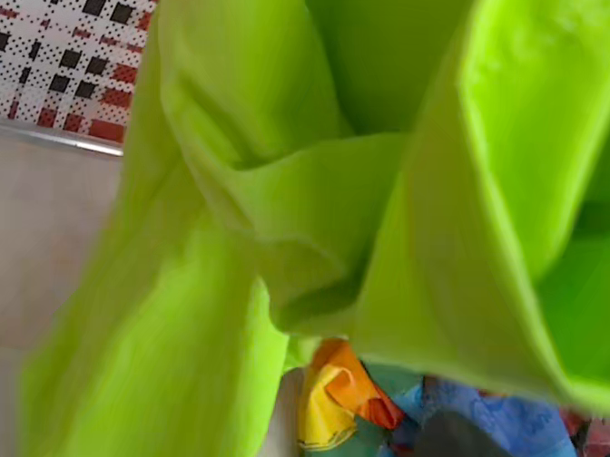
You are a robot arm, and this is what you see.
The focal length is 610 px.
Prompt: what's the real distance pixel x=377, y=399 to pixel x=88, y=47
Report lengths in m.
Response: 0.400

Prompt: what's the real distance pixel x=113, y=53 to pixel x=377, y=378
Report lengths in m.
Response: 0.375

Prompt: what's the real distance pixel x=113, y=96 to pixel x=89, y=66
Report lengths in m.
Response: 0.052

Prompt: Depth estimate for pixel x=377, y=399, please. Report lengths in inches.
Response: 22.0

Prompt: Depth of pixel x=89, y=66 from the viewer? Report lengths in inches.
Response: 24.0

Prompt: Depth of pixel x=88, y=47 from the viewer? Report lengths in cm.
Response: 59.0

